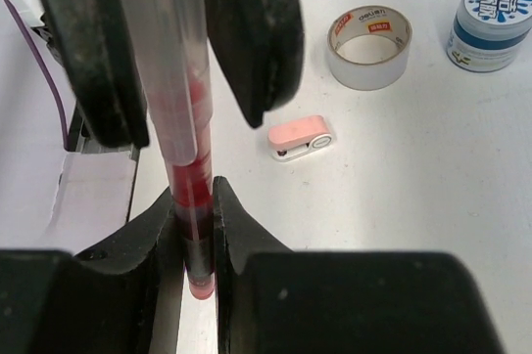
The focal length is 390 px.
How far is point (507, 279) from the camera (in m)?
0.313
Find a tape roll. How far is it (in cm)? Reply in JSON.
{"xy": [362, 67], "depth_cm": 39.4}
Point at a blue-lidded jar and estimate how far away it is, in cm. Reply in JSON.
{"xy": [491, 27], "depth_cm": 34.4}
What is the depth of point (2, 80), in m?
0.647
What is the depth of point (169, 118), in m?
0.068
